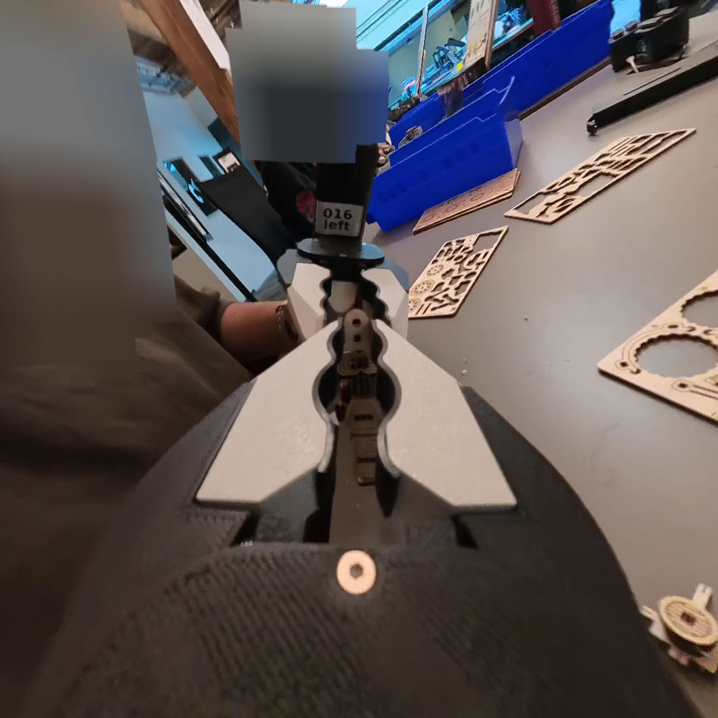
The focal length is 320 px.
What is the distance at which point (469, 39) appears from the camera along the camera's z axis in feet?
3.84

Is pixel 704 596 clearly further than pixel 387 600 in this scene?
Yes

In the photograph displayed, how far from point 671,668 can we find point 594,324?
0.18 meters

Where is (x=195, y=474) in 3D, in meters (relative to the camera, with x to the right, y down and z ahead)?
(-0.035, 0.024, 0.070)

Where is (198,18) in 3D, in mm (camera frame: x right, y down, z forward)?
(-778, -1663, 1519)

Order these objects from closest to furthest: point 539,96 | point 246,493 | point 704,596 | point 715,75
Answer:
1. point 246,493
2. point 704,596
3. point 715,75
4. point 539,96

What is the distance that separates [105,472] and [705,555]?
0.29 metres

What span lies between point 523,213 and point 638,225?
0.14 metres

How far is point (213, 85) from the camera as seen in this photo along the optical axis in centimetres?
159.3

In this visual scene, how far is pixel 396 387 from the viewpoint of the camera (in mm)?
94

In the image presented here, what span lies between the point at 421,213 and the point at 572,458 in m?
0.56

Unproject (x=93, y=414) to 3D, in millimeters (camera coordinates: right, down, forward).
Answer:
(-167, 35, 205)

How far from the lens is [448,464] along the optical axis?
0.236 ft

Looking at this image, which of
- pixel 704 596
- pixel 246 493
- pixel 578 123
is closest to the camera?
pixel 246 493

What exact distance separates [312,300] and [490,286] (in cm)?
21.2

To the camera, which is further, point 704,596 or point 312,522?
point 312,522

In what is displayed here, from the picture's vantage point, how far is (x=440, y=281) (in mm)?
381

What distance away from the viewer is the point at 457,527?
0.06 meters

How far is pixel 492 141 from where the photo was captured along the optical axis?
1.605ft

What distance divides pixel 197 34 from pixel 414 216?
68.70 inches

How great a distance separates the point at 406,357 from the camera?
106 millimetres

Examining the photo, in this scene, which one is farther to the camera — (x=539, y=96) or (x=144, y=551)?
(x=539, y=96)

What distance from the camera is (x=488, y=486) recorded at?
6.7 cm
